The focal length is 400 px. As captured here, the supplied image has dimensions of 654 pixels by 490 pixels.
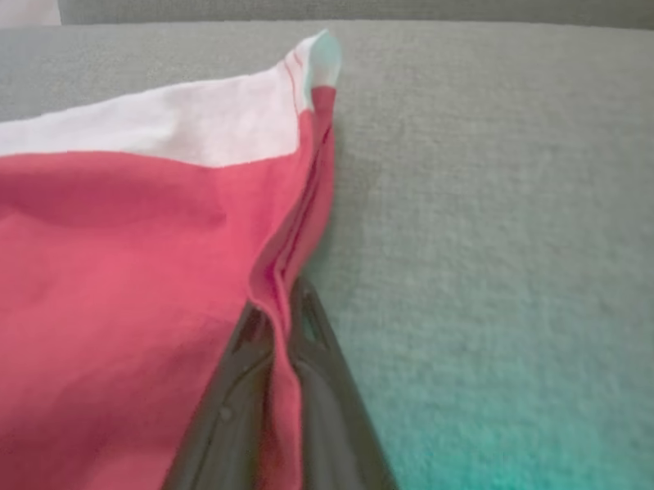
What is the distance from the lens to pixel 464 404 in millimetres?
88

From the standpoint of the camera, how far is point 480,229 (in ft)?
0.366

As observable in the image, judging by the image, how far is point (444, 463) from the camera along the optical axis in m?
0.082

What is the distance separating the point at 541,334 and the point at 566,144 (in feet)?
0.208

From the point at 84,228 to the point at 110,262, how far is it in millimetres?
17

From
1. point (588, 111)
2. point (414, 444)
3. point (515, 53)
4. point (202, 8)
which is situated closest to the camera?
point (414, 444)

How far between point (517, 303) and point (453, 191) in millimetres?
36

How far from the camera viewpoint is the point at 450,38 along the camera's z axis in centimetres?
16.6

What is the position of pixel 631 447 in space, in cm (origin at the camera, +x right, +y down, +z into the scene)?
(6.0, 4.0, 8.3)

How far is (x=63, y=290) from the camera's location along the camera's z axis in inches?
3.66

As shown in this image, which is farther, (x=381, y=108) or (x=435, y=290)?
(x=381, y=108)

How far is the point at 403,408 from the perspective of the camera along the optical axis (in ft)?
0.288

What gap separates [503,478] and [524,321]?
3.4 cm

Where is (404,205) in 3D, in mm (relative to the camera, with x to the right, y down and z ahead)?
(21, -11, 117)

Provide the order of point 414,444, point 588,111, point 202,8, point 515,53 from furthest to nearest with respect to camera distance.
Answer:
point 202,8 → point 515,53 → point 588,111 → point 414,444

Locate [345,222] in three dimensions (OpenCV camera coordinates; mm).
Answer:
(5, -6, 115)

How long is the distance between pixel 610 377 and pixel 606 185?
5.5 centimetres

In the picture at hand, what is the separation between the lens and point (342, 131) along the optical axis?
0.136m

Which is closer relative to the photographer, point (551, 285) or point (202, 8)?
point (551, 285)

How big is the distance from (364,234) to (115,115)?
87 millimetres

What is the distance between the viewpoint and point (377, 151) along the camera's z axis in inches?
5.10

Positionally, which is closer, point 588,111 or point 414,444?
point 414,444

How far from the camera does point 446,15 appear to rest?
11.98 inches
